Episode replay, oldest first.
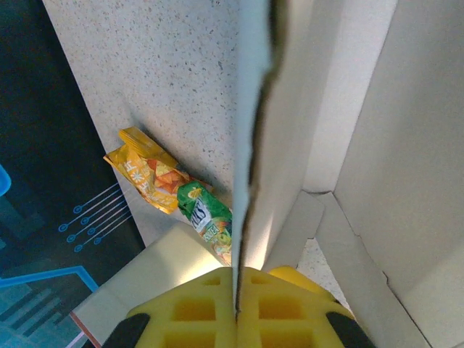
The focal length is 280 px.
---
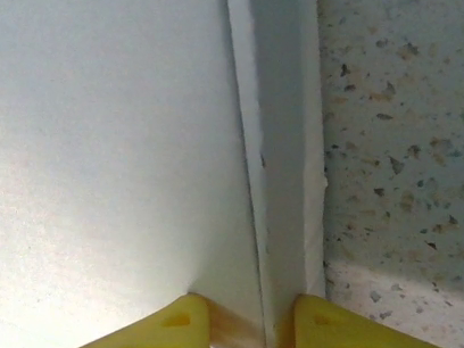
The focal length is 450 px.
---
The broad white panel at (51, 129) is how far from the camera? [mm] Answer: 99 millimetres.
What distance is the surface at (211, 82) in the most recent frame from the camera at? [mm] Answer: 71 millimetres.
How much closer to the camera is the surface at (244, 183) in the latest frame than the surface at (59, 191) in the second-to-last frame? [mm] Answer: 427 millimetres.
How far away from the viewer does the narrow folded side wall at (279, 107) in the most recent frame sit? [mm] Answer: 74 millimetres.
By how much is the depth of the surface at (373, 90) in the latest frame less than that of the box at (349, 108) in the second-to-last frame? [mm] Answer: 106 millimetres.
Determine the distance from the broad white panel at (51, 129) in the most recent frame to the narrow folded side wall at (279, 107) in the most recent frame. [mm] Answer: 53 millimetres.
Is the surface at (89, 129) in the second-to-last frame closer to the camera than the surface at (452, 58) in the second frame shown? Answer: No.
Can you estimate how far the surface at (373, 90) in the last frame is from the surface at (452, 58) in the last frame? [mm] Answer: 15 millimetres.
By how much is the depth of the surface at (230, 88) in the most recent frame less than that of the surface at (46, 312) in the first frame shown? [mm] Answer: 528 millimetres.
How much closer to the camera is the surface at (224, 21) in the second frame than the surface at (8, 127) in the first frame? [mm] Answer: 335 millimetres.
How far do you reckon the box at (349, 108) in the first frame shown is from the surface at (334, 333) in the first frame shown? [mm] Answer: 165 millimetres.
